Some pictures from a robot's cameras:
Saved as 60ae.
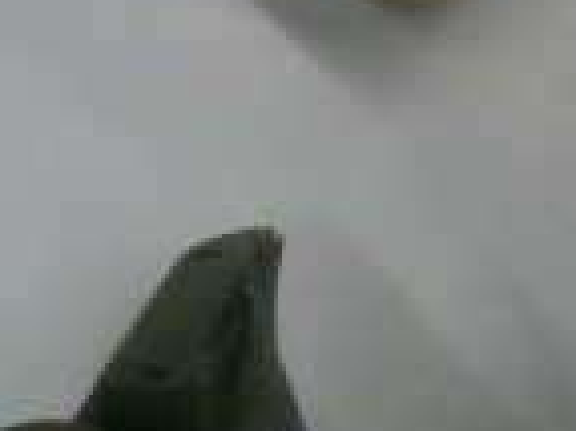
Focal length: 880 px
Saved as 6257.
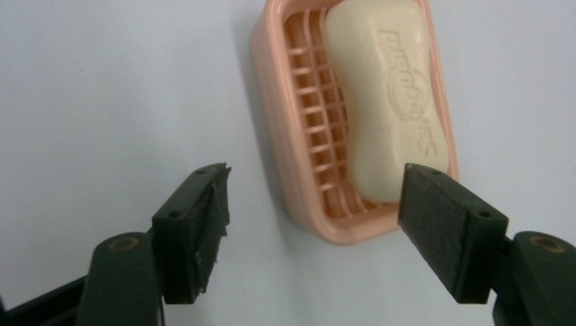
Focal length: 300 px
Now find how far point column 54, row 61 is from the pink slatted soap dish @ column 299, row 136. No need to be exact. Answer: 112 mm
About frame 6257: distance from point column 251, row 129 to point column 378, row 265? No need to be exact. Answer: 111 mm
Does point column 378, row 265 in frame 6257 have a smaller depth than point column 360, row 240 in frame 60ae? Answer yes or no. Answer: no
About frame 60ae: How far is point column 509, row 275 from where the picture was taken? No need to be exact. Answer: 125 mm
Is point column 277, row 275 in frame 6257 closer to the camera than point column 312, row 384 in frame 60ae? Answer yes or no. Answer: no
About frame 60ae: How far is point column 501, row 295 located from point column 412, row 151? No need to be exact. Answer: 25 mm
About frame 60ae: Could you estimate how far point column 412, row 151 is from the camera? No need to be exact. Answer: 130 mm
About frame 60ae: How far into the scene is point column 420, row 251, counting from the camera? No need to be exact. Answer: 126 mm
